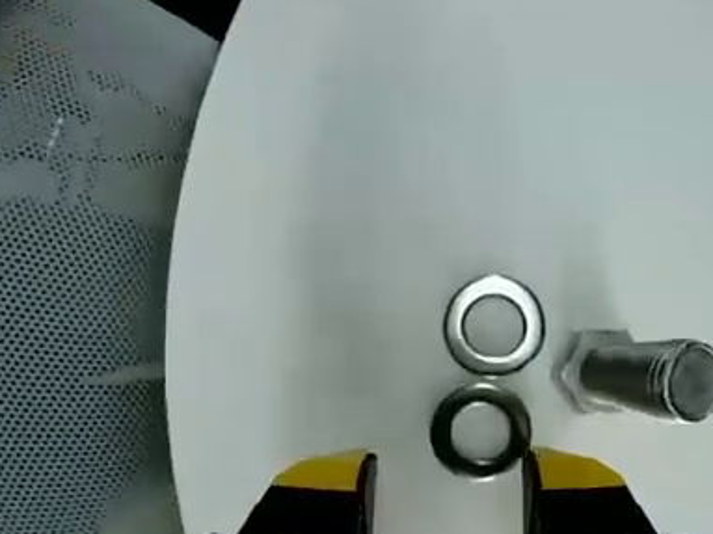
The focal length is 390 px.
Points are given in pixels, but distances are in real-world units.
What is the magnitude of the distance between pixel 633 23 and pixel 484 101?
112 mm

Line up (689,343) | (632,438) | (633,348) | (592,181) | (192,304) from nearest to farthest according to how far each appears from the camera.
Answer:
(689,343)
(633,348)
(632,438)
(592,181)
(192,304)

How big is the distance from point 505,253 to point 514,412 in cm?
5.8

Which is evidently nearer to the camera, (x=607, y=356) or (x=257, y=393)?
(x=607, y=356)

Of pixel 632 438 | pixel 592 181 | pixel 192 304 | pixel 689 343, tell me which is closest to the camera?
pixel 689 343

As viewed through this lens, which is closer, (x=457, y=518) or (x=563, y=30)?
(x=457, y=518)

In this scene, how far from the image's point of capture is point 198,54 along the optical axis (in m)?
0.20

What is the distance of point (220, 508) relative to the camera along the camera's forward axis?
0.14 meters

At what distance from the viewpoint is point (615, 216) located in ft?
0.42

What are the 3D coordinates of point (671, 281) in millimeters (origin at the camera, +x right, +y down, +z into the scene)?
(121, 5, 118)

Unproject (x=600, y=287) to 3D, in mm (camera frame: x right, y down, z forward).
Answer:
(90, 7, 126)

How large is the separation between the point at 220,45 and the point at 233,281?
6.26 inches

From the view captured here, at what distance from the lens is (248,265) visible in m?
0.16

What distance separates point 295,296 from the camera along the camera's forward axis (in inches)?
6.11

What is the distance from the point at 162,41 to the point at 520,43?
0.20 m

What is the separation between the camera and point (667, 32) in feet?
0.46

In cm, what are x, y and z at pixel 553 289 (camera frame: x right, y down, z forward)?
(7.1, 0.8, 13.0)

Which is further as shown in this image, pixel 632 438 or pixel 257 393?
pixel 257 393

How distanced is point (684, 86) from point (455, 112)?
0.12m

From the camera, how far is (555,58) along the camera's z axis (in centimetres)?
15.1

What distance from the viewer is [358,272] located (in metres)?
0.15

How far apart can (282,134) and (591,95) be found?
0.470ft

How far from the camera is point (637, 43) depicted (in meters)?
0.14
